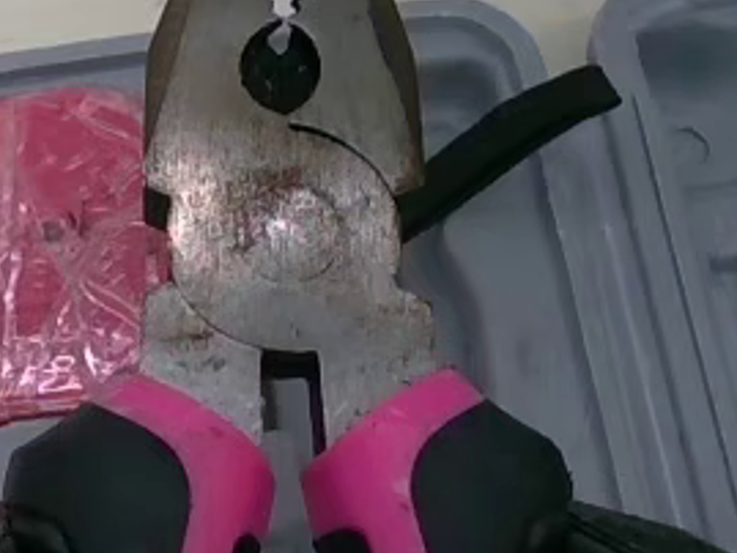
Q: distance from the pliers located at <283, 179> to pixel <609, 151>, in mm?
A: 79 millimeters
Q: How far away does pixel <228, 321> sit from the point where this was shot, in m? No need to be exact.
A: 0.09 meters
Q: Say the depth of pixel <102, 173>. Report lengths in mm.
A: 172 millimeters
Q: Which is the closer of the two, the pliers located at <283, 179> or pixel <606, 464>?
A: the pliers located at <283, 179>
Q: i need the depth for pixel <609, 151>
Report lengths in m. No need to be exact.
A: 0.18 meters
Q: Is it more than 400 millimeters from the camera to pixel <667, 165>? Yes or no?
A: no
